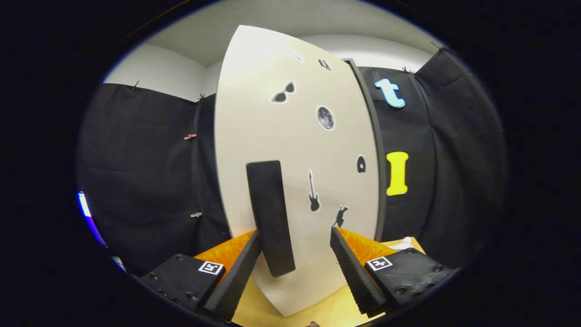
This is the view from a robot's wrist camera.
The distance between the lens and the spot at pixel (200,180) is 0.94 m.
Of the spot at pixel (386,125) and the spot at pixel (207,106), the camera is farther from the spot at pixel (207,106).
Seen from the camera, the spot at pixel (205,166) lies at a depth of 0.93 m.
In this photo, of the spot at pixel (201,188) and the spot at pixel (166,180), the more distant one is the spot at pixel (201,188).
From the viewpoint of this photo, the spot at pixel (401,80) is 0.68 m away.
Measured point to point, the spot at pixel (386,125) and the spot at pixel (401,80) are 0.49 m apart.
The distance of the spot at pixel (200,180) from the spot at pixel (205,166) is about 0.13 m.
